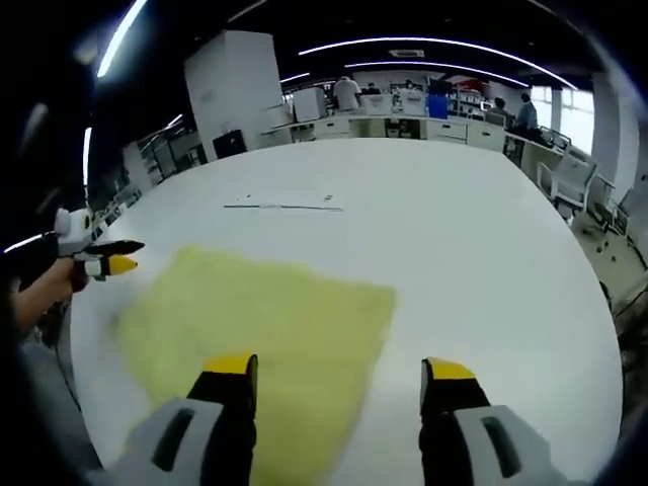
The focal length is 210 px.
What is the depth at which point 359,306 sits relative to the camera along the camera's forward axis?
18.7 centimetres

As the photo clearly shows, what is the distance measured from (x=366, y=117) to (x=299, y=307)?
2.175 metres

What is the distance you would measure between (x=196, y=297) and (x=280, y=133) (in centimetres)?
308.5

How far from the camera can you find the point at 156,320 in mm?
204

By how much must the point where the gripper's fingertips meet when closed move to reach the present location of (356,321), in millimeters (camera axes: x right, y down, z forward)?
(8, -2, 48)

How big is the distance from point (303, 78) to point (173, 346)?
6.011 metres

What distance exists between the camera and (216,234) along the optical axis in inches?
13.49

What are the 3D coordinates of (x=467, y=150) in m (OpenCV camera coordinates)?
(0.416, -0.340, 0.508)

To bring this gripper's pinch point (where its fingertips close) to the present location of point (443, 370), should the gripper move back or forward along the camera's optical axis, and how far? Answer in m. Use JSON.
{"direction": "back", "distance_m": 0.047}

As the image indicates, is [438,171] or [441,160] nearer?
[438,171]

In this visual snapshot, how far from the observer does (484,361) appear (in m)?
0.126

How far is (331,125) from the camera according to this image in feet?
6.320

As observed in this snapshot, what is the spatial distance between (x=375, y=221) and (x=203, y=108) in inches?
136.26

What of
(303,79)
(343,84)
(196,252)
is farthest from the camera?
(303,79)

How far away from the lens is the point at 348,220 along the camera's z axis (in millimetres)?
300

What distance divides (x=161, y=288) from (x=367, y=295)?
0.305 metres

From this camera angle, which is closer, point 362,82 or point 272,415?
point 272,415

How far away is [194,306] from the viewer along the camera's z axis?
0.701 feet

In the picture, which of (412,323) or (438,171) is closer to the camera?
(412,323)

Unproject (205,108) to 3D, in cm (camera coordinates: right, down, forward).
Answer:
(-188.4, -219.3, 210.2)

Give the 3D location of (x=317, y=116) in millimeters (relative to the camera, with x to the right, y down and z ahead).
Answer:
(-186, -1580, 1988)

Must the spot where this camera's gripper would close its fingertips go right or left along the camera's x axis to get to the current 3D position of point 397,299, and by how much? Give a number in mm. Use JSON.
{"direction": "right", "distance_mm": 47}

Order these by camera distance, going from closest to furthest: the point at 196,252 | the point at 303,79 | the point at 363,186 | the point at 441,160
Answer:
the point at 196,252 → the point at 363,186 → the point at 441,160 → the point at 303,79

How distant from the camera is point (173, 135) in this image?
11.503 ft

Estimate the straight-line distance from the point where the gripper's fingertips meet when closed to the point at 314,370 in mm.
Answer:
45

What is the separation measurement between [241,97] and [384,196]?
2.927 metres

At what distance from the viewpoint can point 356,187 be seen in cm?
37.4
